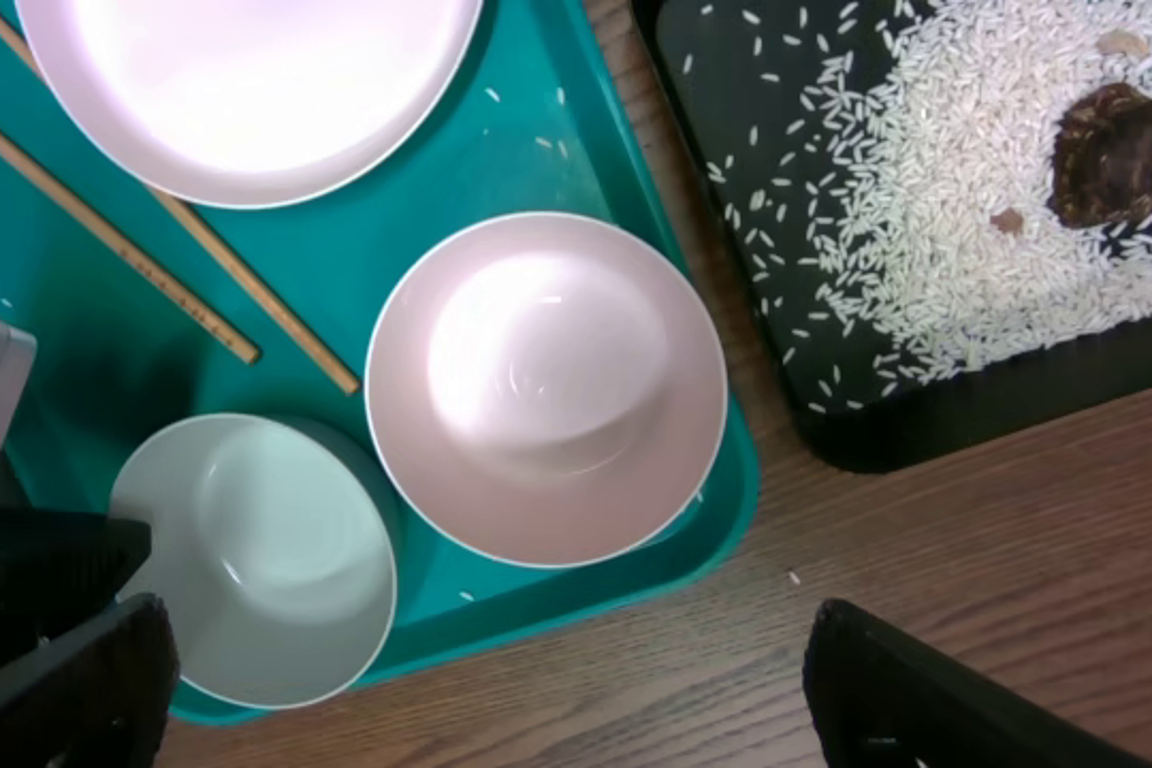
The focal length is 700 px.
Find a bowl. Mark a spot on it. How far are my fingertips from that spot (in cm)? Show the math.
Where the fingertips would meet: at (485, 635), depth: about 9.5 cm
Bowl: at (547, 397), depth: about 27.6 cm
Forward = object depth - fingertip depth = 27.6 - 9.5 = 18.1 cm
Right of the fingertips: about 2.4 cm
Down from the fingertips: about -2.8 cm
Distance = sqrt(forward^2 + right^2 + down^2) = sqrt(18.1^2 + 2.4^2 + (-2.8)^2) = 18.5 cm
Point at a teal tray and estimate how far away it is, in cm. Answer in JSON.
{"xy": [135, 372], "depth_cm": 31.1}
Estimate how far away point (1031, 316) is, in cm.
24.1
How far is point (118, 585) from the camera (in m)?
0.257
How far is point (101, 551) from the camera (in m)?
0.244
